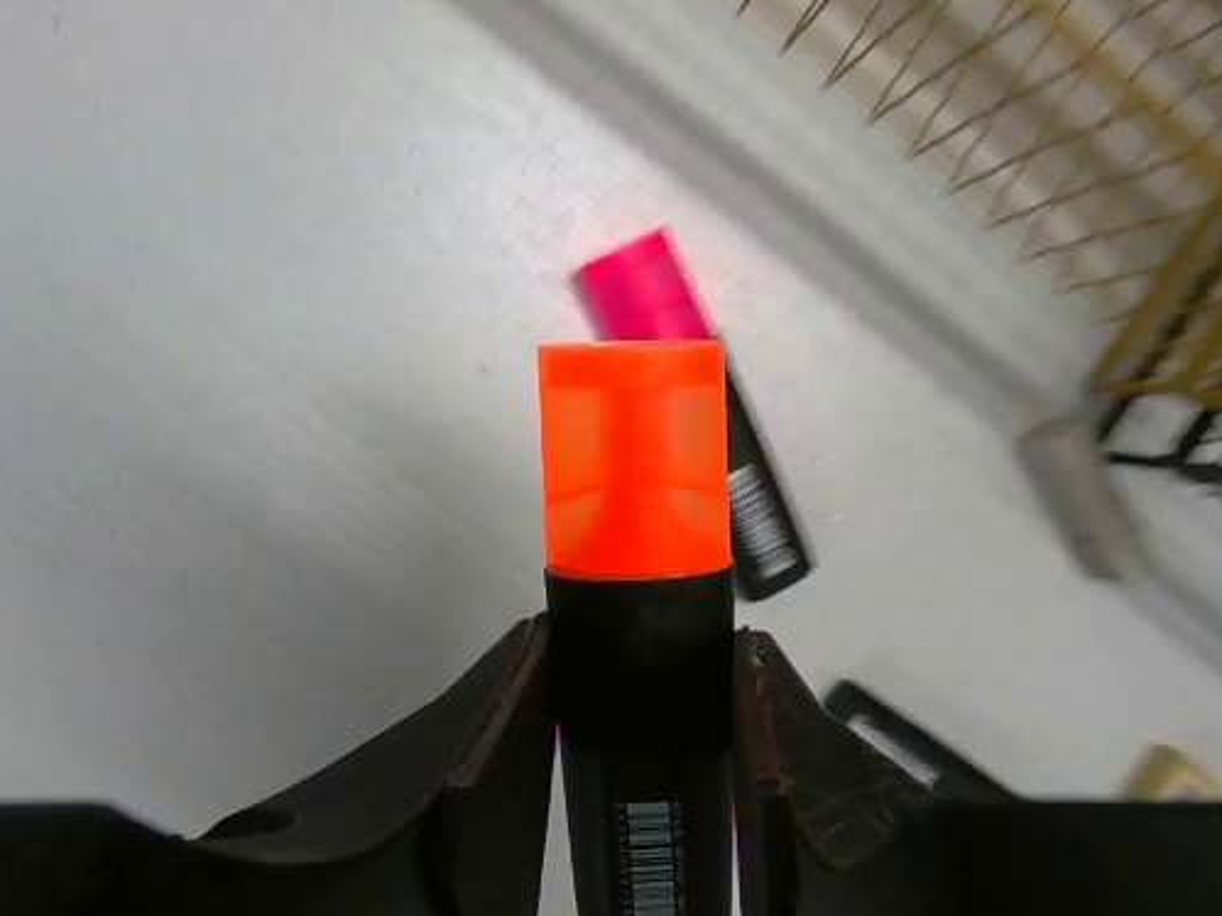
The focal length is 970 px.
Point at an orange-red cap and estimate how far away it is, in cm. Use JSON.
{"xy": [635, 407], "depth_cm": 12.8}
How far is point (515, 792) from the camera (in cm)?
12.0
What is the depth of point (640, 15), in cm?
25.3
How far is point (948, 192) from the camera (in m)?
0.277
